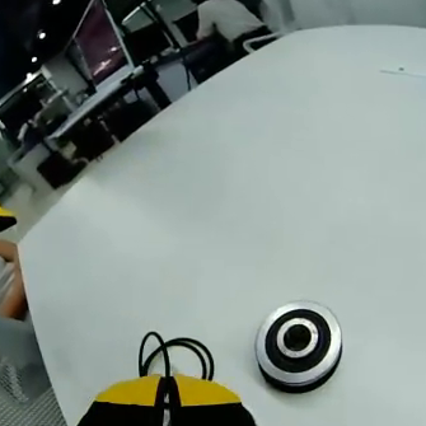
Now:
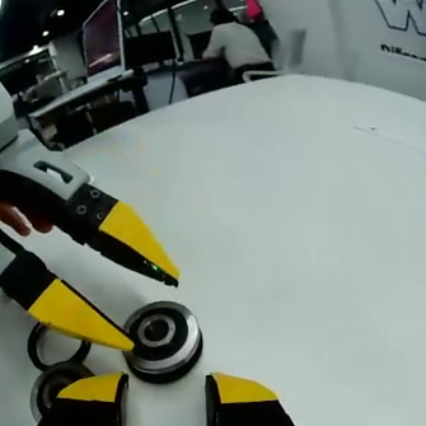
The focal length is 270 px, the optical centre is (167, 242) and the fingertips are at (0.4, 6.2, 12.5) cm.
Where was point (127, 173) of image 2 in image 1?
[164, 172]
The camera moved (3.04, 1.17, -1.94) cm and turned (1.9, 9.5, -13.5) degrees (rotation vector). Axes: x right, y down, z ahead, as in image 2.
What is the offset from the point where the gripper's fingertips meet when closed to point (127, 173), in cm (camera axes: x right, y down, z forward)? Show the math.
Match in image 1: (164, 172)
Lens distortion: too large to triangulate
Depth by eye ≈ 33.8 cm
Right of the camera ≈ -5.1 cm
Down from the camera ≈ -8.9 cm
Offset = (right, down, depth) − fingertips = (-5.1, -8.9, 33.8) − (0.4, 6.2, 12.5) = (-5.5, -15.1, 21.3) cm
Between the fingers? no
